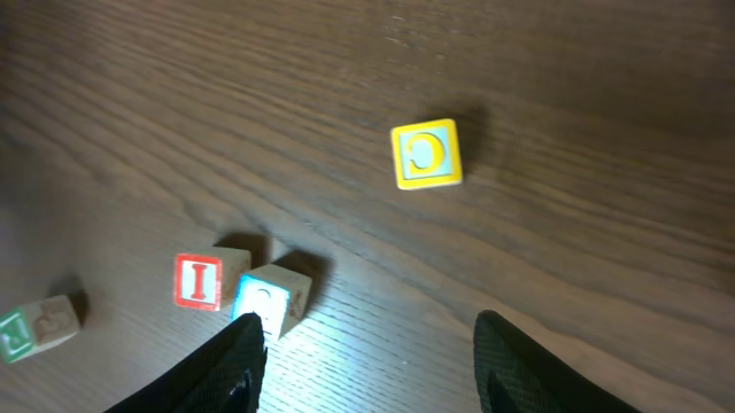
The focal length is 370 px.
Q1. Were the wrist camera rolled upside down about its lens axis, would the green block at x=18, y=339 show up to the left or right of the wooden block at x=273, y=287?
A1. Right

Q2. Supposing the image were spun a quarter turn four times, would the green block at x=18, y=339 lie to the right or left of the wooden block at x=273, y=287?
A2. Left

